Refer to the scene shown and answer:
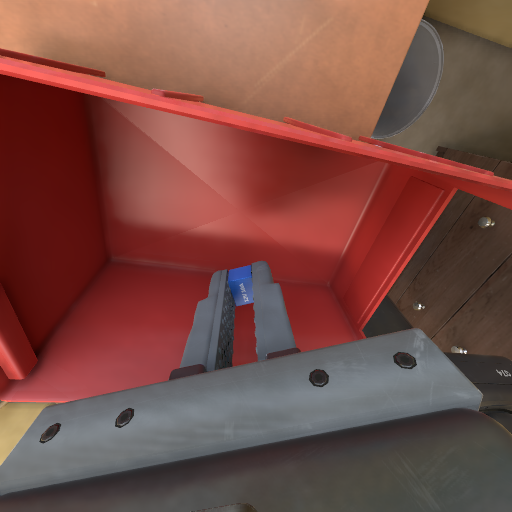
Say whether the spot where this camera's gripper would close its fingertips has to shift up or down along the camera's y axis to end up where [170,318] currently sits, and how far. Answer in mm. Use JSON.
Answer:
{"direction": "down", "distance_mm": 33}

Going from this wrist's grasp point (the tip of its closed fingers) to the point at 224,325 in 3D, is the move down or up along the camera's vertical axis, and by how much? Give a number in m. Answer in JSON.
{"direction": "down", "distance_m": 0.018}

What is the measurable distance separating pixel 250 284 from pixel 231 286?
0.011m

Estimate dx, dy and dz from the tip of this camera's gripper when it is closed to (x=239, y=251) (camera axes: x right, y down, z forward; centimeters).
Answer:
(-0.7, -1.9, 7.1)

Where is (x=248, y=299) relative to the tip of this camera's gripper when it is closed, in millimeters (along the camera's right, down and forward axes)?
(4, 12, -9)

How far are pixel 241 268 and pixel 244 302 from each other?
2.1 cm

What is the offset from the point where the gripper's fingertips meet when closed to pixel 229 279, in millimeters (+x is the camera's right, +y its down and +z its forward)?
(-8, -1, -14)

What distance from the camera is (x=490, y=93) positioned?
2.768 feet

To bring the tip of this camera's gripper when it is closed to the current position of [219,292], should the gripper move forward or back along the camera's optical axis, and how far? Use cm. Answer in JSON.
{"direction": "back", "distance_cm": 2.7}

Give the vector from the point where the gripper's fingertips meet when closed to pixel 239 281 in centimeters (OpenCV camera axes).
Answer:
(-0.1, 0.0, -1.5)

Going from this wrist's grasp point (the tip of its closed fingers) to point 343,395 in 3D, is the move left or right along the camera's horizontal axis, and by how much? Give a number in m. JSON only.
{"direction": "right", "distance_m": 0.028}

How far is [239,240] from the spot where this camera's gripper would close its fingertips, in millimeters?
71

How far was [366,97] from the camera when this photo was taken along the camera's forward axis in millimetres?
167

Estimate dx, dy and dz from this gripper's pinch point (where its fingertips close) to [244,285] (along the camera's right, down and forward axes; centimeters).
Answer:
(0.1, 0.3, -1.4)

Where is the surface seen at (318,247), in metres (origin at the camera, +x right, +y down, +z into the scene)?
(0.061, -0.008, 0.230)

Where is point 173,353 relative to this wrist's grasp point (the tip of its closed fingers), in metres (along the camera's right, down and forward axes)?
(-0.047, 0.051, 0.004)

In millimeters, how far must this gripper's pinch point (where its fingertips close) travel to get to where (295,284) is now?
108

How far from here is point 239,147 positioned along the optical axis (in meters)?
0.174

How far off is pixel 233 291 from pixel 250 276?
14 millimetres

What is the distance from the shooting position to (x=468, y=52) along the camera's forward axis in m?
0.772
